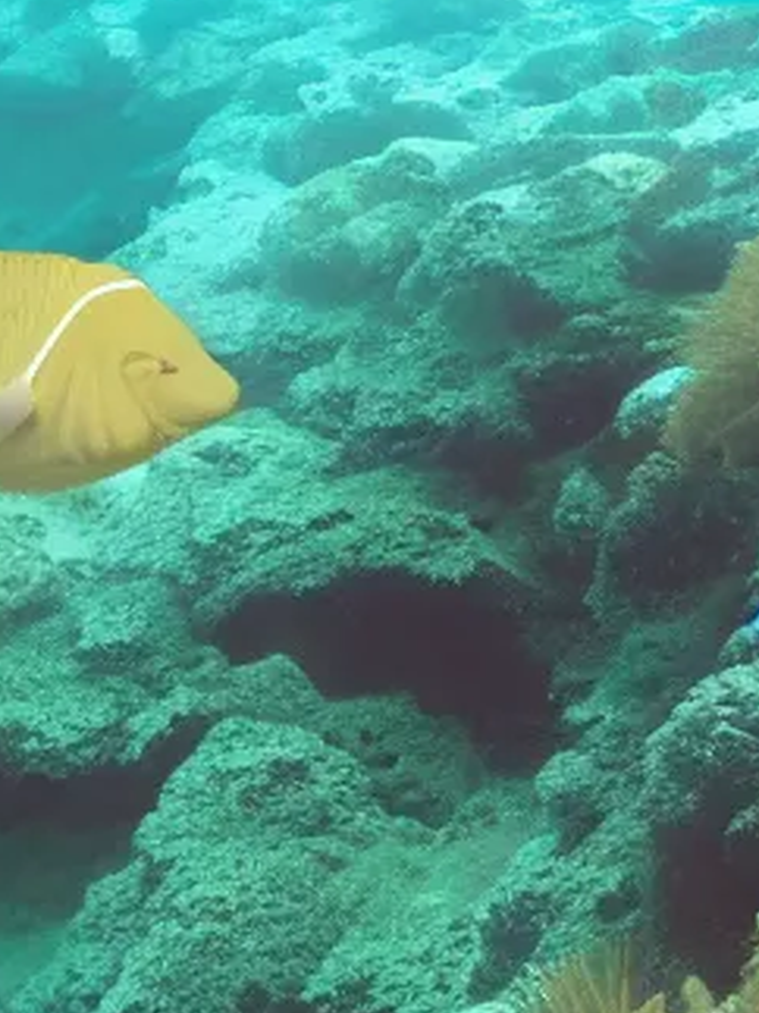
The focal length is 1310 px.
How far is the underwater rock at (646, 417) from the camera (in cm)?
394.1
